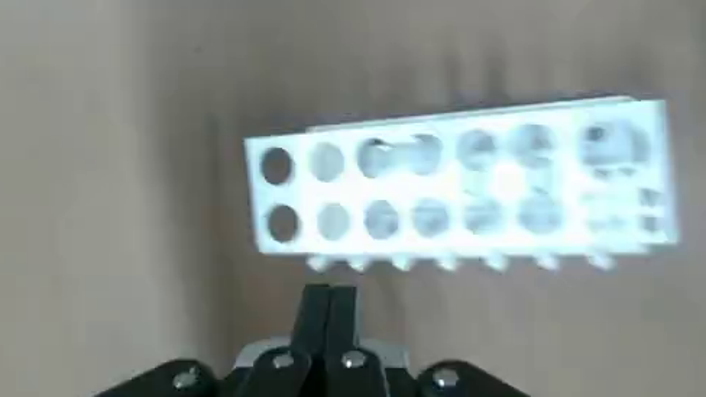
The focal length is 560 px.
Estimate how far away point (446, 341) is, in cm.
39.5
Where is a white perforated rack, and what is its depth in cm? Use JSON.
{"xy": [547, 181], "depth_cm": 27.7}
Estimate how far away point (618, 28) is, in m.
0.35
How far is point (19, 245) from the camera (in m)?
0.52
